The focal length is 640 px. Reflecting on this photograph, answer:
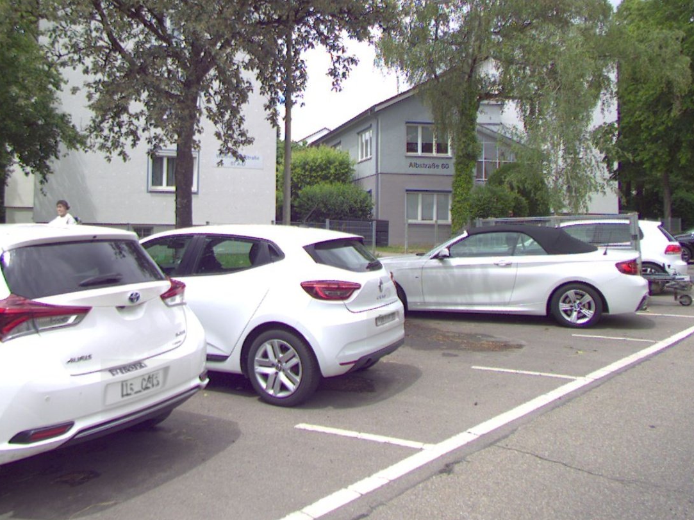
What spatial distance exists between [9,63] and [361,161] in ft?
82.4

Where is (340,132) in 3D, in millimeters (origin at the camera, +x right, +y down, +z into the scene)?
(-437, -7673, 39976)

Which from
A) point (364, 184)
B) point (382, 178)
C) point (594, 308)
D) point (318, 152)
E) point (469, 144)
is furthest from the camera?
point (318, 152)

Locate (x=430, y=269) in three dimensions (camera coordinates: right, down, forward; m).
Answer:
(1.22, 0.12, 10.03)

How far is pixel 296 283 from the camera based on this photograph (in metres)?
5.18

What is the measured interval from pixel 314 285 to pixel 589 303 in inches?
224

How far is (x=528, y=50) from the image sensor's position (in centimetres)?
2441

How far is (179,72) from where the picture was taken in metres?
8.17

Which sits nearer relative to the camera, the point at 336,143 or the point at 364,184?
the point at 364,184

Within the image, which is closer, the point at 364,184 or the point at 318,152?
the point at 364,184

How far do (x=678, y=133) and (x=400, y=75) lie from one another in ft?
57.4

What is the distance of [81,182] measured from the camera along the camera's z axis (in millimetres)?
21286

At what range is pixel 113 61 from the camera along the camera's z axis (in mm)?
8047

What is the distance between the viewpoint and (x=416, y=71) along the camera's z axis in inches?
973

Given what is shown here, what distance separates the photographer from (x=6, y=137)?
1186 centimetres

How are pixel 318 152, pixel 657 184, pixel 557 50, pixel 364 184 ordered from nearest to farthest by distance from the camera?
pixel 557 50, pixel 364 184, pixel 318 152, pixel 657 184

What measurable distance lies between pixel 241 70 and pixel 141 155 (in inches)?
565

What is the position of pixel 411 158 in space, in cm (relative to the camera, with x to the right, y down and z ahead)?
(318, -502, 3325)

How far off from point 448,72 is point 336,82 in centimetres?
1675

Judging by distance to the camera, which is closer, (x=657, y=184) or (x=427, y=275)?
(x=427, y=275)

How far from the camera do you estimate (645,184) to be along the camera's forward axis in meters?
59.8

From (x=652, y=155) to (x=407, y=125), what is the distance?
12628 mm

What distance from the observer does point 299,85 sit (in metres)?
9.26
